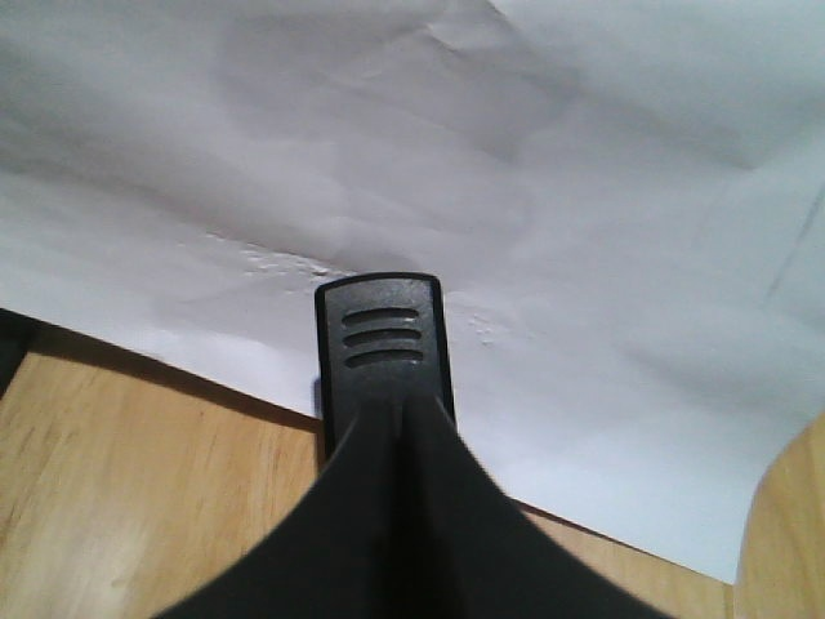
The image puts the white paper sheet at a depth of 267 millimetres.
